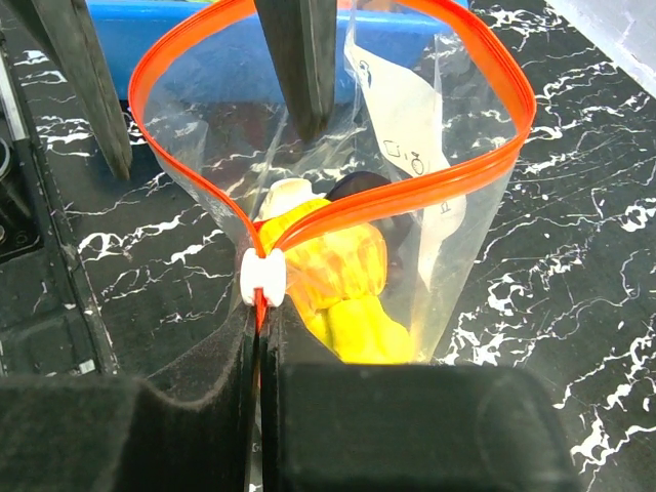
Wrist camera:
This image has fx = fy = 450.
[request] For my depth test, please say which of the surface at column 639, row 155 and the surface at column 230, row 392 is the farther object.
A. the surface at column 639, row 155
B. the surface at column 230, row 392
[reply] A. the surface at column 639, row 155
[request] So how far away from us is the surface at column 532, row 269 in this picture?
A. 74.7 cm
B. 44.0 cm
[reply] B. 44.0 cm
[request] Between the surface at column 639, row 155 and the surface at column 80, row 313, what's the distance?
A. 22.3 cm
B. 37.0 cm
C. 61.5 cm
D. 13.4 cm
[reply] C. 61.5 cm
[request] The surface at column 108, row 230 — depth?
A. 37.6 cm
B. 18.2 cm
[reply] A. 37.6 cm
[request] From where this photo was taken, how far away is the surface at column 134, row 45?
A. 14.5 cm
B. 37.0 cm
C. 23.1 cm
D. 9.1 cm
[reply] B. 37.0 cm
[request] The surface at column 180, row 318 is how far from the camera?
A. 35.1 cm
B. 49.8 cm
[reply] A. 35.1 cm
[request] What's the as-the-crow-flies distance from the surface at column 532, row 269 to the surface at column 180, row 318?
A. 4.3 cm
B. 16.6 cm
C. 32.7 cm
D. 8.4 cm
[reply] C. 32.7 cm
